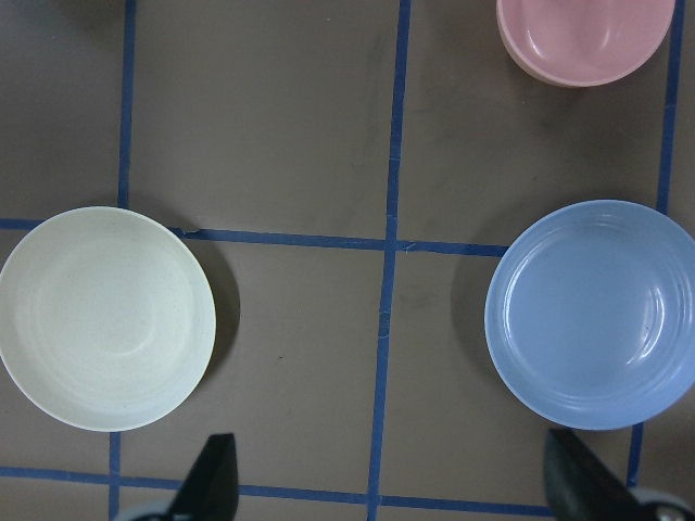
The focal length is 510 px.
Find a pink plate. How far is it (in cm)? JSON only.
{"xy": [568, 42], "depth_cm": 43.6}
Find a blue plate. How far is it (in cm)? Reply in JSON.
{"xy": [590, 330], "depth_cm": 45.5}
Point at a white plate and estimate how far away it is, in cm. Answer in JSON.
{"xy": [106, 306], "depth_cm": 46.5}
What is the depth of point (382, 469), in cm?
47.4
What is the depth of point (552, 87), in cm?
44.6
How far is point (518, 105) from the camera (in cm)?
44.8
